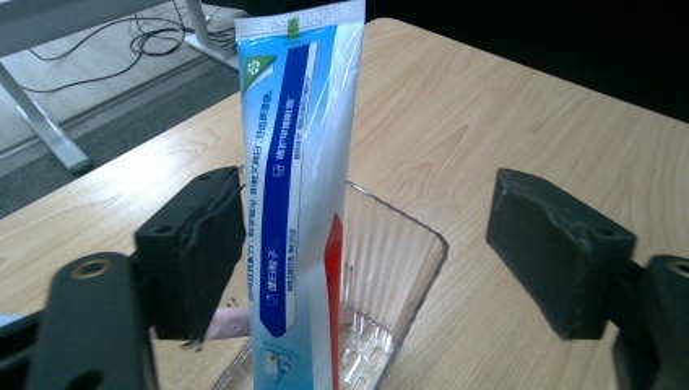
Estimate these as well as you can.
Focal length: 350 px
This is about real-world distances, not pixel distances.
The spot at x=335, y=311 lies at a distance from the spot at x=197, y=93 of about 58 inches.
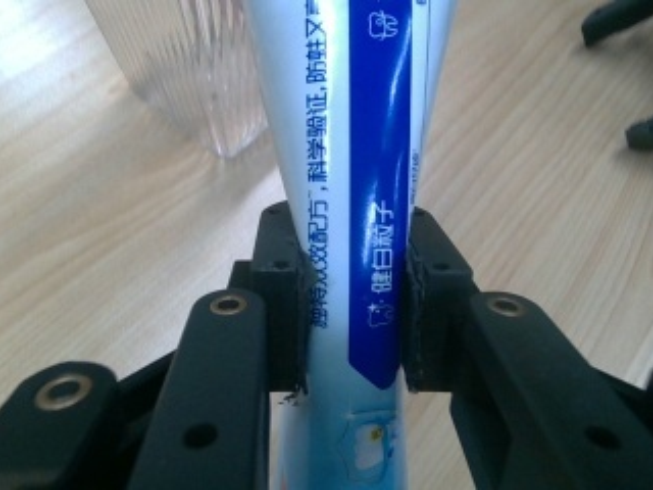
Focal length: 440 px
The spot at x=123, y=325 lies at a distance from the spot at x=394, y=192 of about 6 inches.
